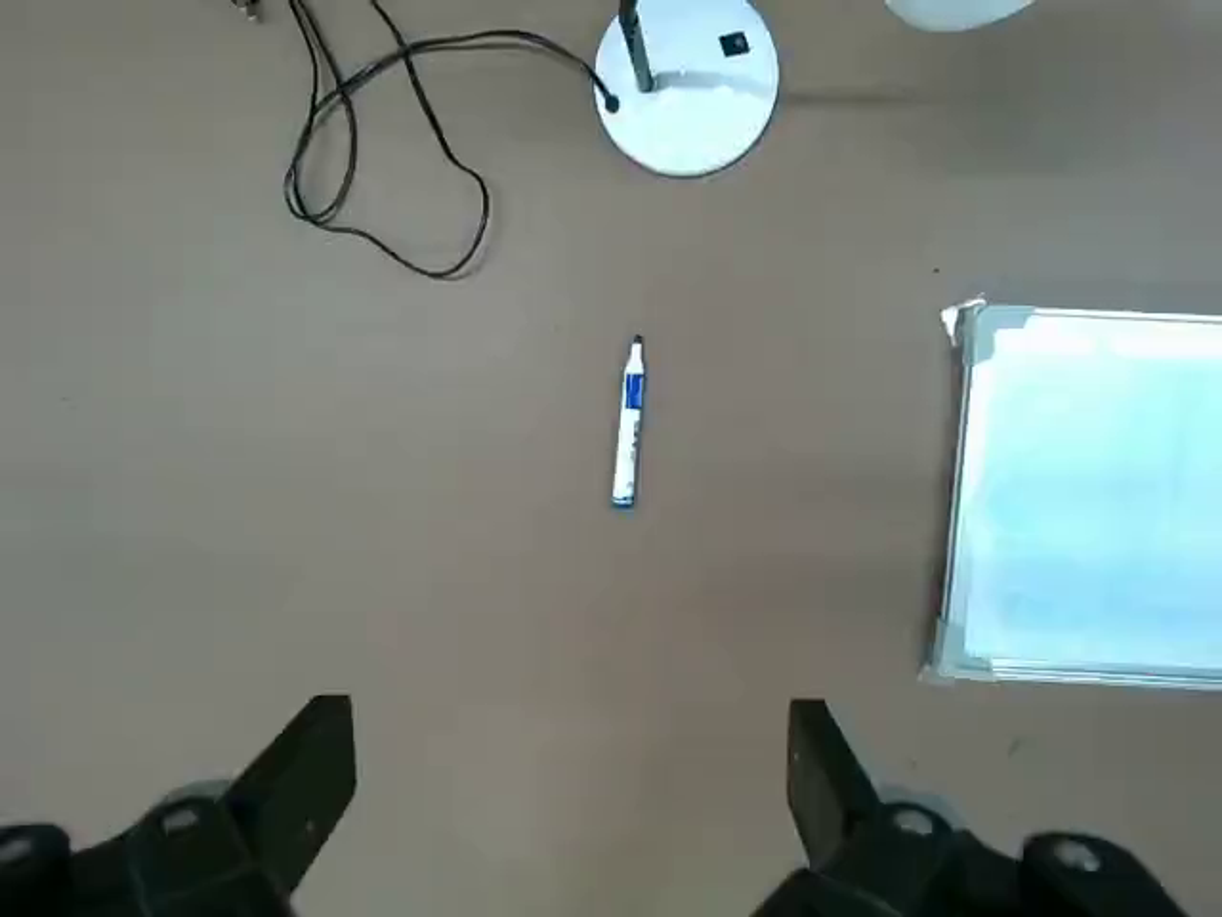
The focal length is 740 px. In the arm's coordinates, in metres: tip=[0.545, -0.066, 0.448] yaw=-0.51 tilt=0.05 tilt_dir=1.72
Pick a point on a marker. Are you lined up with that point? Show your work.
Marker: at (634, 373)
Where the gripper would land: (629, 483)
Gap right in the image ~ 0.004 m
Gap up in the image ~ 0.087 m
Image right, in the arm's axes = (cos(yaw), sin(yaw)) = (cos(-0.51), sin(-0.51)) = (0.873, -0.488)
Image up, in the arm's axes = (-sin(yaw), cos(yaw)) = (0.488, 0.873)
Move = gap right * image right + gap up * image up = 0.004 * (0.873, -0.488) + 0.087 * (0.488, 0.873) = (0.046, 0.074) m
Goal = tip + move = (0.545, -0.066) + (0.046, 0.074) = (0.591, 0.008) m
Length of the move = sqrt(0.046**2 + 0.074**2) = 0.087 m
Lined up (within 0.02 m)? 0.087 >= 0.02, so no
